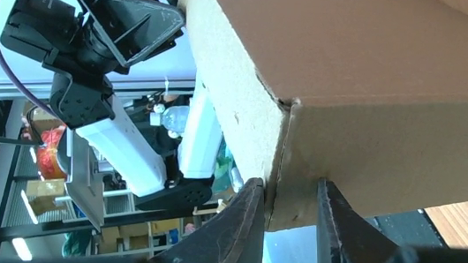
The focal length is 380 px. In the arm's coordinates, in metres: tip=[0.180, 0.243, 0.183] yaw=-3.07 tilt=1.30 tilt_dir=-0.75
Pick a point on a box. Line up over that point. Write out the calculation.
Box: at (378, 95)
Where the gripper would land: (442, 170)
Gap right in the image ≈ 0.021 m (measured parallel to the ground, though from here the point appears left of the landing spot)
Gap up in the image ≈ 0.035 m
Image right, in the arm's axes = (cos(yaw), sin(yaw)) = (cos(-3.07), sin(-3.07)) = (-0.997, -0.072)
Image up, in the arm's axes = (-sin(yaw), cos(yaw)) = (0.072, -0.997)
Move = gap right × image right + gap up × image up = 0.021 × (-0.997, -0.072) + 0.035 × (0.072, -0.997) = (-0.018, -0.036) m
Target = tip + move = (0.180, 0.243) + (-0.018, -0.036) = (0.162, 0.207) m
Distance to move = √((-0.018)² + (-0.036)²) = 0.040 m
Lined up already (within 0.02 m)? 0.040 ≥ 0.02, so no
